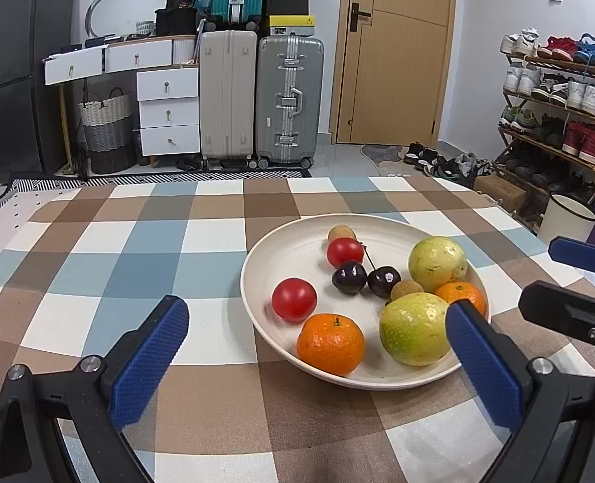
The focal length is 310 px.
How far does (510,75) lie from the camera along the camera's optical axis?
133.9cm

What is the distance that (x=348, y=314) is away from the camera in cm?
26.1

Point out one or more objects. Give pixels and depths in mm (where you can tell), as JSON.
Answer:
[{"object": "checked tablecloth", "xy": [125, 256], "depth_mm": 299}, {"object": "wooden door", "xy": [396, 20], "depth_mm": 1908}, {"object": "dark fridge", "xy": [24, 60]}, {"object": "shoe rack", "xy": [561, 105], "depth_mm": 1050}, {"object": "cream plate", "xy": [290, 256], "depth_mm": 313}, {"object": "table stand suitcases", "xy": [260, 105], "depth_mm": 1653}]

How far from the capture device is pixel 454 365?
184mm

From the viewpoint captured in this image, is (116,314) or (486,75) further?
(486,75)

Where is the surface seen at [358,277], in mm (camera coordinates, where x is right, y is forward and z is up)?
(55, 274, -33)

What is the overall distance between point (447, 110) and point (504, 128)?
1053mm

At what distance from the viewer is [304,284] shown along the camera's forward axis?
0.251 metres

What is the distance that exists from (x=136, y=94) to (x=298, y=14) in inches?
45.23

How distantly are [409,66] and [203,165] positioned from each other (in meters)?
1.827

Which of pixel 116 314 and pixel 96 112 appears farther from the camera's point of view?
pixel 96 112

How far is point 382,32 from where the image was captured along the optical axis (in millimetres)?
1955

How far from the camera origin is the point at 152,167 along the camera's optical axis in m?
1.837

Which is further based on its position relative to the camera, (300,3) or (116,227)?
(300,3)

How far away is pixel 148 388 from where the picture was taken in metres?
0.075

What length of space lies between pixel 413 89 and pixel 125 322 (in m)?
2.689

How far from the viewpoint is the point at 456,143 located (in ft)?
7.993

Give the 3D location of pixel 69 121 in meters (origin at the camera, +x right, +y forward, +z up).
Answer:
(-1.581, 1.565, 0.763)
